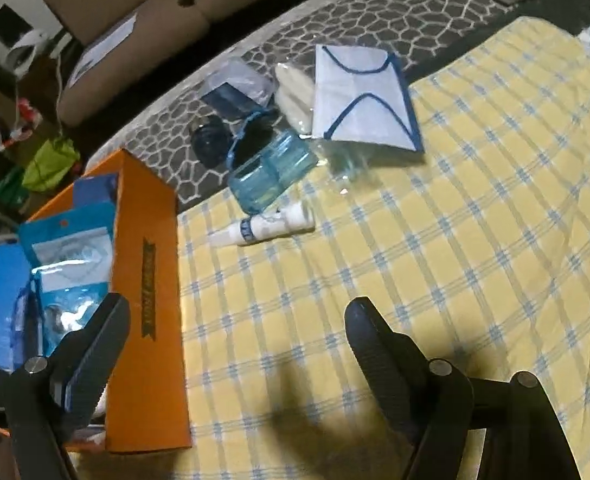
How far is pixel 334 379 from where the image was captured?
0.231 m

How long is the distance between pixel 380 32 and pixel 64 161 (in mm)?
1231

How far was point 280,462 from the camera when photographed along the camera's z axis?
0.703 ft

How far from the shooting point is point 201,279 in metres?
0.318

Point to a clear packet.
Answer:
(235, 92)

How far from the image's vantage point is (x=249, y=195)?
313 mm

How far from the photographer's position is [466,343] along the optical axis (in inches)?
8.10

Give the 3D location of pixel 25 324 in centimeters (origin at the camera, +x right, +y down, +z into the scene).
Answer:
(-23.6, 8.5, 22.2)

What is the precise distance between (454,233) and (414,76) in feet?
0.601

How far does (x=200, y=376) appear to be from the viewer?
0.272m

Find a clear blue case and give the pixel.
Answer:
(273, 170)

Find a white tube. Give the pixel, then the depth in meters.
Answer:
[268, 225], 0.288 meters

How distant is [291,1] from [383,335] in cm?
104.0

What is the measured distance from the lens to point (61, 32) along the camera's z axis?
1031 mm

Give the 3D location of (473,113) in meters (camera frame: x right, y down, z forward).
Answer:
(0.175, -0.113, 0.269)

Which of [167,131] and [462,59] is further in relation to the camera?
[167,131]

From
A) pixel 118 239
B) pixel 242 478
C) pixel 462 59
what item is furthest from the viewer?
pixel 462 59

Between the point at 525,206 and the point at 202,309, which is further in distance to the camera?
the point at 202,309

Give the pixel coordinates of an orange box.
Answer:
(154,282)

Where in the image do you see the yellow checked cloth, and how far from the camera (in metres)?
(490, 254), 0.222 metres

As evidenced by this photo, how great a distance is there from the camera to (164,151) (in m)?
0.444

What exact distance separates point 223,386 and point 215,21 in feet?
3.159
